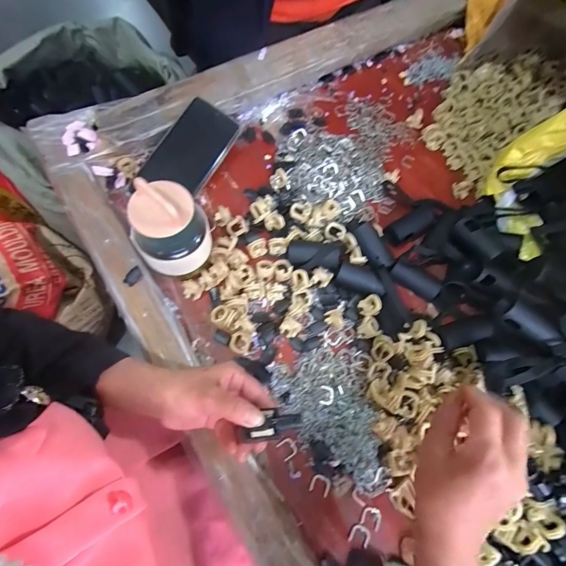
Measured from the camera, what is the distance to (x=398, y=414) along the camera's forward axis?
0.35 m

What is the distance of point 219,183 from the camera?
0.45 metres

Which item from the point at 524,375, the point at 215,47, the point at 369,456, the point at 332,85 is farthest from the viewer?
the point at 215,47

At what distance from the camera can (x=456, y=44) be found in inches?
22.11

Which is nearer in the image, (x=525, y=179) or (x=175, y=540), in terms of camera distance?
(x=175, y=540)

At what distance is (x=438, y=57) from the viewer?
555 mm

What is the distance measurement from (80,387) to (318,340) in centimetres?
24.4

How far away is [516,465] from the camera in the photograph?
22.6cm

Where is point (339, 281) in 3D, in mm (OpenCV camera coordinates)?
(70, -2, 407)

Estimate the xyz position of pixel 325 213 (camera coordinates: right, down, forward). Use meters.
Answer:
(0.055, -0.090, 0.424)

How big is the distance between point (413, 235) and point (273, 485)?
1.095 feet

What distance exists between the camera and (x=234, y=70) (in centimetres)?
46.5

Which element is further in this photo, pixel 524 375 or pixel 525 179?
pixel 525 179

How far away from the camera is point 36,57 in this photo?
0.71 metres

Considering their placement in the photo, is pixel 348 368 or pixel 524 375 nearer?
pixel 524 375

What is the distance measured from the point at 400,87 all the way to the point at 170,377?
1.807 ft

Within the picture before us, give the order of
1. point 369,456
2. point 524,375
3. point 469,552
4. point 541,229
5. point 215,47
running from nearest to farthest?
1. point 469,552
2. point 524,375
3. point 369,456
4. point 541,229
5. point 215,47

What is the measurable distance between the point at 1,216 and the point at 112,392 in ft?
2.62

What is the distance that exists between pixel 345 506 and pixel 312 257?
0.27 meters

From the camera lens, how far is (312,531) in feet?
1.10

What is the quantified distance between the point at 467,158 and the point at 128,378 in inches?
20.68

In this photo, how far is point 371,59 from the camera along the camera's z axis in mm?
541

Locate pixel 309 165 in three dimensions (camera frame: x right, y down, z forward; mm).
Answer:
(37, -160, 447)
